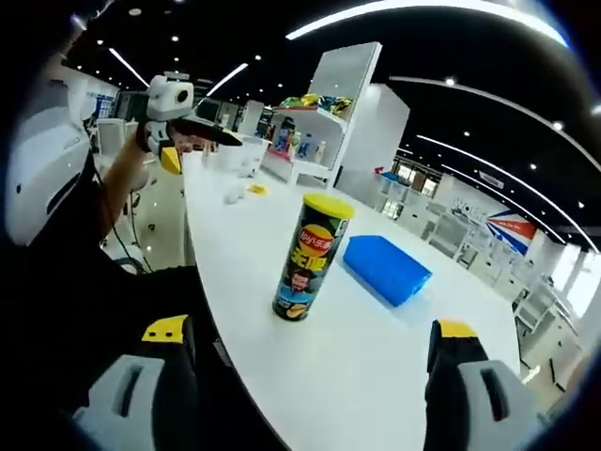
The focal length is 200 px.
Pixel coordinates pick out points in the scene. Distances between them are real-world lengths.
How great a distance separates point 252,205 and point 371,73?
136.1 centimetres

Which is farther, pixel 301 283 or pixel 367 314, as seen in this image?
pixel 367 314

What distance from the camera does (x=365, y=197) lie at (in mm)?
3056

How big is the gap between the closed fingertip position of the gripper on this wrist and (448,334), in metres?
0.08

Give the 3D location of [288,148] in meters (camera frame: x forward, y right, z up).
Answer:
(1.297, -0.150, 0.538)

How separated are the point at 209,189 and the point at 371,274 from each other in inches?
27.57

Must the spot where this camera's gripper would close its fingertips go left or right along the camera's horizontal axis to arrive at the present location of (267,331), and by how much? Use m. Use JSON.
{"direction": "left", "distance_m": 0.080}

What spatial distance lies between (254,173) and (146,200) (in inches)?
71.30

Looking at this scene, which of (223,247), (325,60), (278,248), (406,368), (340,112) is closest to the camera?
(406,368)

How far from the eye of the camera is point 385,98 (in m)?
2.68

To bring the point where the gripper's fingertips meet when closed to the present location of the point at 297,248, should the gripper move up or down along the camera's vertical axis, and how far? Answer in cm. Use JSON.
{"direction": "up", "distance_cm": 2.5}

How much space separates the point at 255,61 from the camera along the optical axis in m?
3.17

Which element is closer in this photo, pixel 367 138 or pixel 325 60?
pixel 325 60

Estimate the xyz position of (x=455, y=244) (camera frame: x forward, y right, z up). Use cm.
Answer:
(191.2, 175.6, -22.3)

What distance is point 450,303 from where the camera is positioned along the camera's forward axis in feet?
1.62

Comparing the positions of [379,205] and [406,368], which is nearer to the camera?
[406,368]

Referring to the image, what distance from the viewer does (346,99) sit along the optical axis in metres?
1.22

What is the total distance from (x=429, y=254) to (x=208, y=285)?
98.2 cm

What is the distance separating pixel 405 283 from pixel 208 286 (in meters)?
0.42

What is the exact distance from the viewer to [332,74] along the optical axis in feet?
4.48

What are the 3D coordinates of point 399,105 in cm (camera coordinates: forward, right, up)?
(296.2, 168.9, 228.4)

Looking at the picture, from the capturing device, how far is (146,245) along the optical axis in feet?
3.93

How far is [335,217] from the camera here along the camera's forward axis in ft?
0.78

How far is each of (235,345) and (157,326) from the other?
0.21 metres

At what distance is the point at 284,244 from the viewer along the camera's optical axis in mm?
545

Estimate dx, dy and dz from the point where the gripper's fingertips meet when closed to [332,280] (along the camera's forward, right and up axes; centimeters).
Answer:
(33.4, 4.3, -7.5)

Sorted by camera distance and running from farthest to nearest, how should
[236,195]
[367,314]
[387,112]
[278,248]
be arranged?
[387,112]
[236,195]
[278,248]
[367,314]
